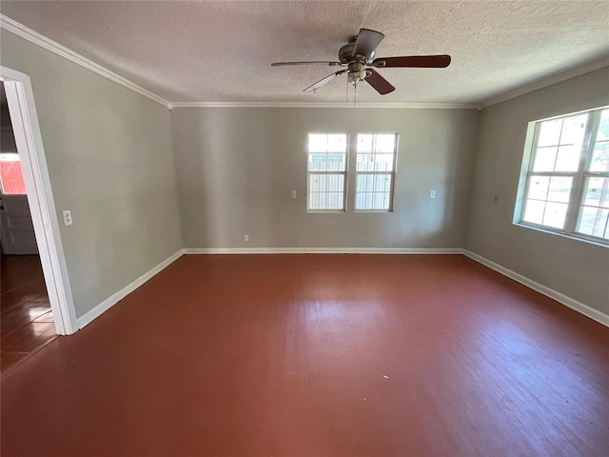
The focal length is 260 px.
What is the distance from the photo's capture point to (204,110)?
4.42 m

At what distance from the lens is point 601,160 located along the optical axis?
9.03 feet

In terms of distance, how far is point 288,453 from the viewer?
1.40 metres

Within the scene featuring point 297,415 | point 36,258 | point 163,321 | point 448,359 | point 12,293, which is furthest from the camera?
point 36,258

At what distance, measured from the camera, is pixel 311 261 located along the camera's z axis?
177 inches

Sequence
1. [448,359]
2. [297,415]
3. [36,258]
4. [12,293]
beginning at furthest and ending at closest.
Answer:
[36,258], [12,293], [448,359], [297,415]

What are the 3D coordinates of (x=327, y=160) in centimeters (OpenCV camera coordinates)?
(42, -123, 470)

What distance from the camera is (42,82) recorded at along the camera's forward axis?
7.00 ft

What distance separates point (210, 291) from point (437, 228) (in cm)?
407

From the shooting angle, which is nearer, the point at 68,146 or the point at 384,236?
the point at 68,146

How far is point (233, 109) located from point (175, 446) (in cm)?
442

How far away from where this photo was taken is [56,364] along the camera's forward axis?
2.06m

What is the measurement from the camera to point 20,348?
2213 millimetres

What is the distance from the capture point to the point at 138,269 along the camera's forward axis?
137 inches

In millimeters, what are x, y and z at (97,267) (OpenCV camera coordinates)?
(-2178, 405, 2748)

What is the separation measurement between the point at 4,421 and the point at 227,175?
3746 millimetres

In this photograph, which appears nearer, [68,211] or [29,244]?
[68,211]

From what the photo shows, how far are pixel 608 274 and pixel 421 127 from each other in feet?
10.2

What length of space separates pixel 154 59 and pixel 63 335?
9.02 ft

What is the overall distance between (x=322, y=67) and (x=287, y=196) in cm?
233

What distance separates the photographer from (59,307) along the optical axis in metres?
2.36

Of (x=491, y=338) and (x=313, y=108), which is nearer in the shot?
(x=491, y=338)

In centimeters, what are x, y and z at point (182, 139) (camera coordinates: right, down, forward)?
(-211, -153, 450)
